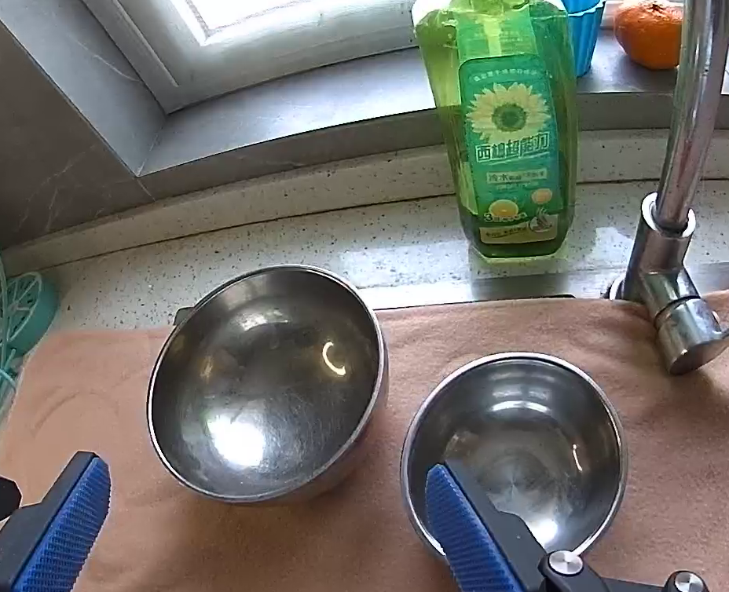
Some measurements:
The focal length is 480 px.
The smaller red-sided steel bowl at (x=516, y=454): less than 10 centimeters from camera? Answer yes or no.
No.
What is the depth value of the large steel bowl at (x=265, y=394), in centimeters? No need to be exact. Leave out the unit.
30
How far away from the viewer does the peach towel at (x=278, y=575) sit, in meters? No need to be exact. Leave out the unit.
0.25
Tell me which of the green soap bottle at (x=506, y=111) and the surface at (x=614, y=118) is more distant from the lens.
surface at (x=614, y=118)
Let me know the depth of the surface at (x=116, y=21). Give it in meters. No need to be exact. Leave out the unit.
0.40
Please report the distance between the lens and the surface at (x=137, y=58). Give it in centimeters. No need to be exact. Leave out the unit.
44
